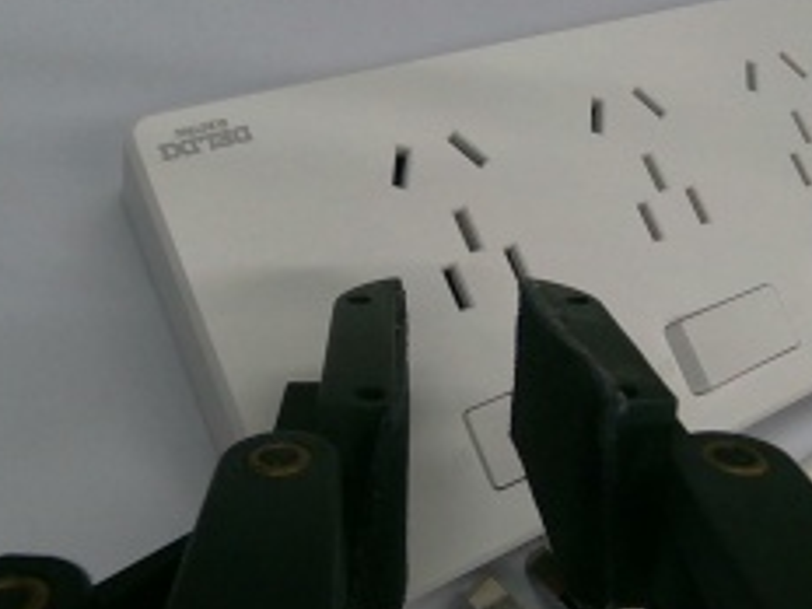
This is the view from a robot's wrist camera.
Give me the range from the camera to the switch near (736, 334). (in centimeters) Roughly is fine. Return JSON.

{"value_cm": 14}

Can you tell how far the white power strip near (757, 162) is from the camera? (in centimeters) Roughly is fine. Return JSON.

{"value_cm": 16}

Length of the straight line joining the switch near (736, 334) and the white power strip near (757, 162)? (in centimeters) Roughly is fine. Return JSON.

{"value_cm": 4}

